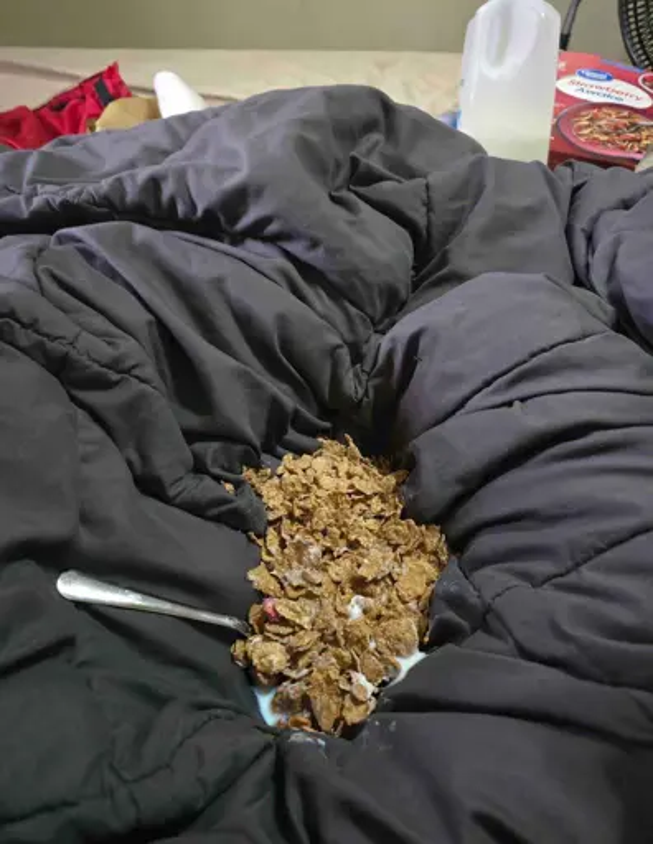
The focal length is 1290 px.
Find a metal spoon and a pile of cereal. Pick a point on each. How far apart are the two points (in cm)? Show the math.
Metal spoon: at (137, 600), depth ≈ 79.0 cm
Pile of cereal: at (335, 587), depth ≈ 85.8 cm
Gap in the image plane ≈ 12.1 cm
Depth gap = 85.8 - 79.0 = 6.8 cm
Distance = √(gap in the image plane² + depth gap²) = √(12.1² + 6.8²) = 13.9 cm
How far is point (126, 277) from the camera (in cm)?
87.9
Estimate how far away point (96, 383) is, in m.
0.82
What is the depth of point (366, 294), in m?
0.95
